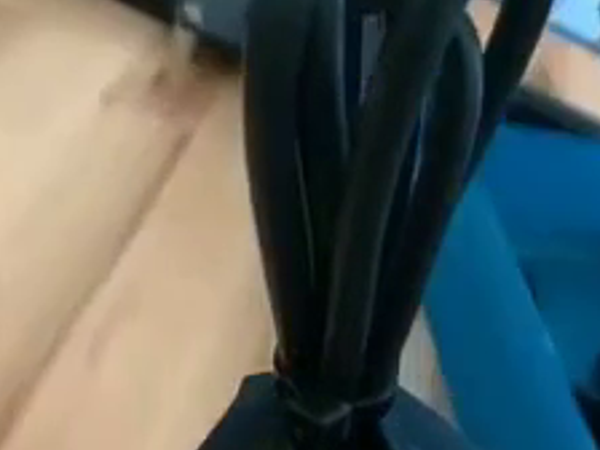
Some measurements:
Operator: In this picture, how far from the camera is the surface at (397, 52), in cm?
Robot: Close to 8.2 cm.
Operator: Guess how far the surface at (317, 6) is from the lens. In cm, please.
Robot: Depth: 8.4 cm.
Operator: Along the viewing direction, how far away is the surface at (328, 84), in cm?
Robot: About 8.7 cm.
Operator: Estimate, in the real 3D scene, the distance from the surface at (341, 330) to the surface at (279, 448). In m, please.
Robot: roughly 0.015 m
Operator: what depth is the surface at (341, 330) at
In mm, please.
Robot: Looks like 91 mm.
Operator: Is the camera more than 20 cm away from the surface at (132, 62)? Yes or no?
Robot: Yes
